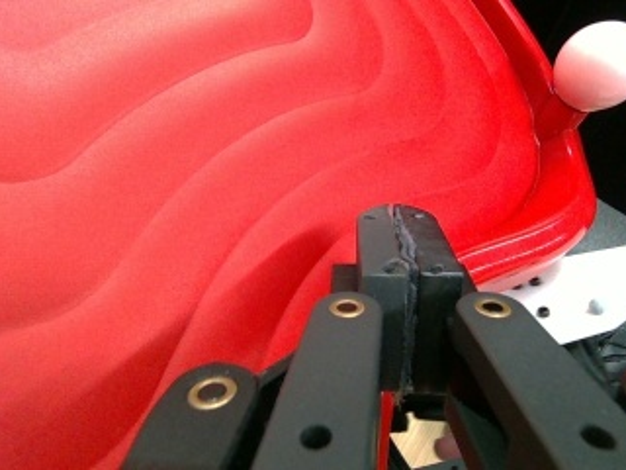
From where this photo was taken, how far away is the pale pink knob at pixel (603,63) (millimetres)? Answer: Maybe 134 mm.
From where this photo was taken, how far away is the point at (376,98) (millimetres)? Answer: Maybe 130 mm.
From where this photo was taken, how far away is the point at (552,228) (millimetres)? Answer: Maybe 128 mm.
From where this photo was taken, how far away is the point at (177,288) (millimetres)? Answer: Maybe 93 mm.
